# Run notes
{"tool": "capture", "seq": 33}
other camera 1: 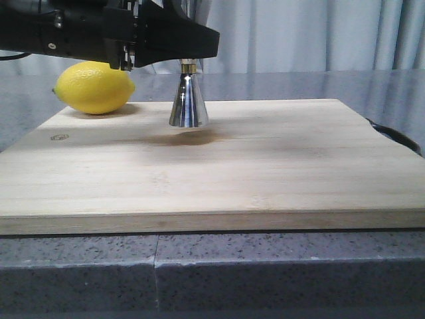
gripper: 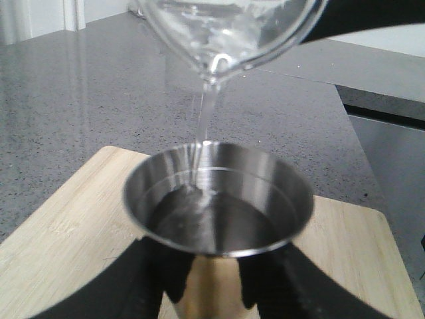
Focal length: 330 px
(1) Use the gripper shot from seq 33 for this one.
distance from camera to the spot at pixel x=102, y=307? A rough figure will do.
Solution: 6 cm
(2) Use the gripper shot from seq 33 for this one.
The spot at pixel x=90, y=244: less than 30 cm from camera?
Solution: Yes
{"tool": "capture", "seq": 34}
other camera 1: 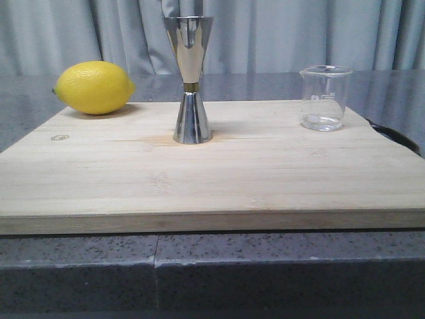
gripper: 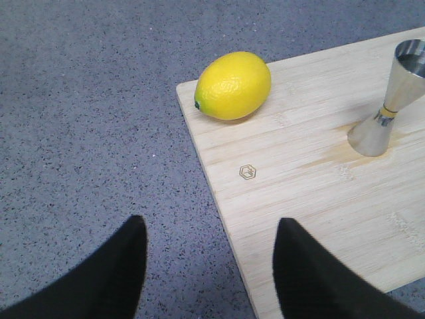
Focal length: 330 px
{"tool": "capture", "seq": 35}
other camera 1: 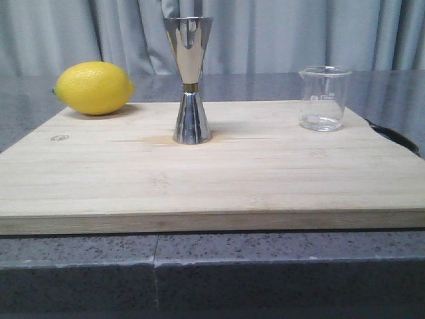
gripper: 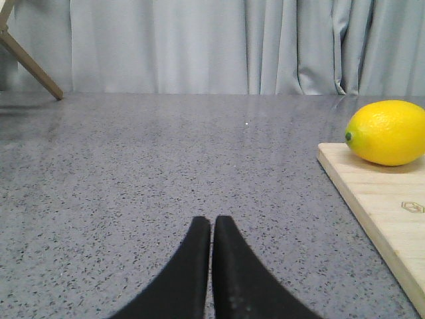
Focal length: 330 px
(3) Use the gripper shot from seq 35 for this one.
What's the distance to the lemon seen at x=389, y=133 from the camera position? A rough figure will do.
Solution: 30 cm
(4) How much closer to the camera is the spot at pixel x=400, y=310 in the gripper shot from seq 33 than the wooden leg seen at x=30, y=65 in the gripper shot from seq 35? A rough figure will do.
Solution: 32 cm
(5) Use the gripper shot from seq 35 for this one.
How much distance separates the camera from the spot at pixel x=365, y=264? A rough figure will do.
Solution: 23 cm
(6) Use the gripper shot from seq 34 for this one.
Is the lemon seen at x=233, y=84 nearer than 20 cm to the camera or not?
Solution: No
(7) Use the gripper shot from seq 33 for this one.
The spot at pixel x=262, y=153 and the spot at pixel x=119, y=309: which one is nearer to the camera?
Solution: The spot at pixel x=119, y=309
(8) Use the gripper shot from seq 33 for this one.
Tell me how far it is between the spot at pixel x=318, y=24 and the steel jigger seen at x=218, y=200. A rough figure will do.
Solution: 6 cm
